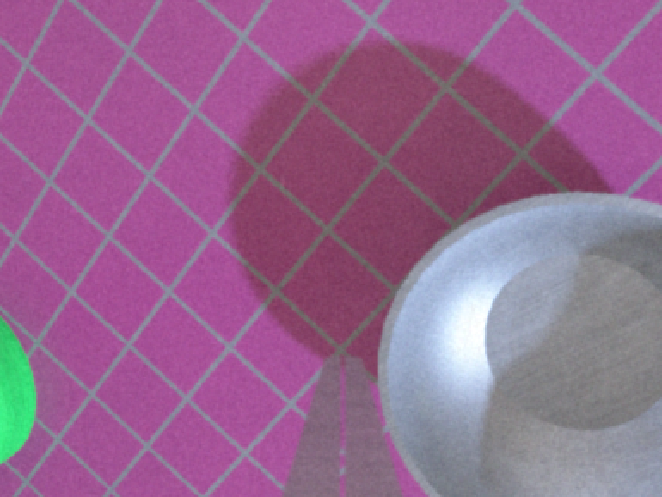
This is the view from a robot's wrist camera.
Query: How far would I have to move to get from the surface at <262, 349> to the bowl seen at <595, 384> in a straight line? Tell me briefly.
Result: About 0.120 m, straight-line.
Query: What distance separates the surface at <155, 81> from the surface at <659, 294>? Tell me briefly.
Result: My estimate is 0.184 m.
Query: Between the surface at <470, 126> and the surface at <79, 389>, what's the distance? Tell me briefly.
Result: 0.197 m
